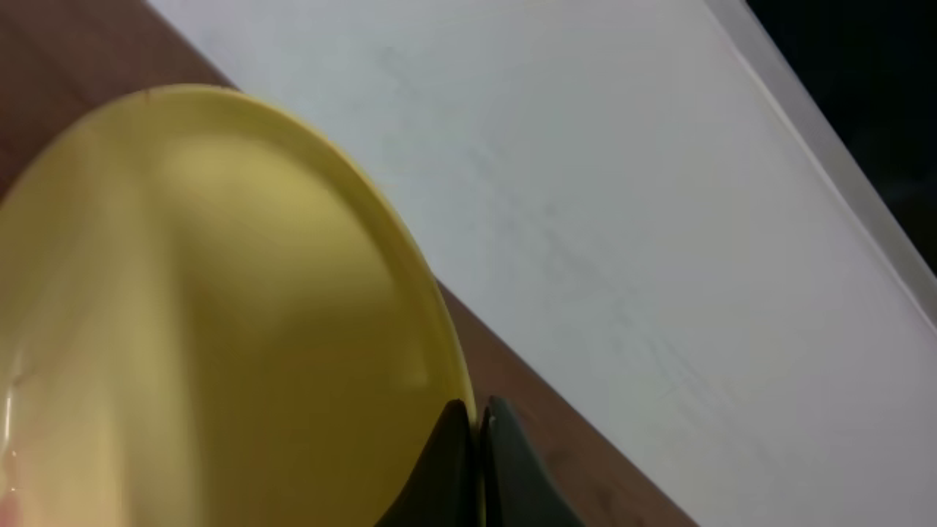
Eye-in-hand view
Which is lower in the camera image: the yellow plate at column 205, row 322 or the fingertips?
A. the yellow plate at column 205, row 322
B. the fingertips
B
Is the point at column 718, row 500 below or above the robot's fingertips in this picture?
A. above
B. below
B
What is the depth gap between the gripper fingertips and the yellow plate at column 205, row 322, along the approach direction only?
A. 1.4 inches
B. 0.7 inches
A
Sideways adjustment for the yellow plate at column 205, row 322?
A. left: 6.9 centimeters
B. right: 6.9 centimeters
A
